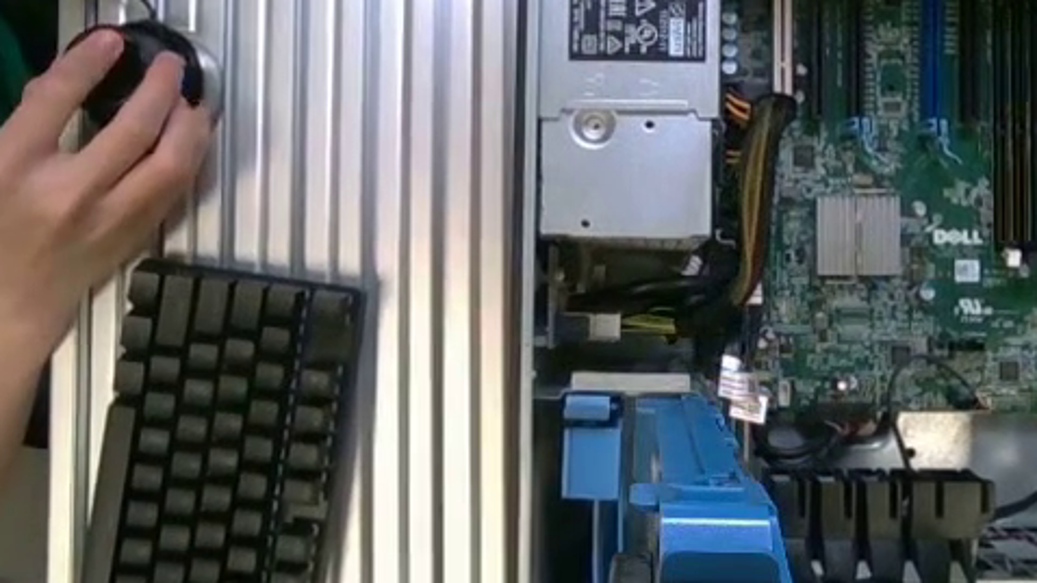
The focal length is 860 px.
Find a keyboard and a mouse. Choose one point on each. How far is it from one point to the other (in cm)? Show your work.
Keyboard: pixel (202, 512), depth ≈ 43.6 cm
Mouse: pixel (135, 68), depth ≈ 43.7 cm
Gap in the image plane ≈ 23.2 cm
Depth gap = 43.7 − 43.6 = 0.1 cm
Distance = √(gap in the image plane² + depth gap²) = √(23.2² + 0.1²) = 23.2 cm
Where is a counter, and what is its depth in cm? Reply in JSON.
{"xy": [387, 46], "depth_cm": 48.2}
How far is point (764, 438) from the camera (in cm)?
45.0
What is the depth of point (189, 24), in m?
0.481
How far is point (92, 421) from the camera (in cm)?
46.7
